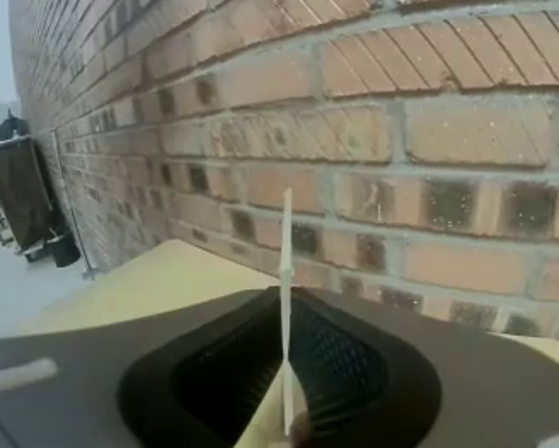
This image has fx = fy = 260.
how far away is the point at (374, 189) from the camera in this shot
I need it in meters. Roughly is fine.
about 0.22m

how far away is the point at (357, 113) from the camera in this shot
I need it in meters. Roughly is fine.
about 0.20m

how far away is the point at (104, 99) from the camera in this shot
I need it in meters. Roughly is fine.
about 0.48m

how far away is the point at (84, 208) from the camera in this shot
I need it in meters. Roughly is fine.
about 1.10m

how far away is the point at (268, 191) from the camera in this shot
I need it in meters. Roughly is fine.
about 0.30m

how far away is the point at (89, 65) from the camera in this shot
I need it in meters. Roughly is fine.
about 0.48m

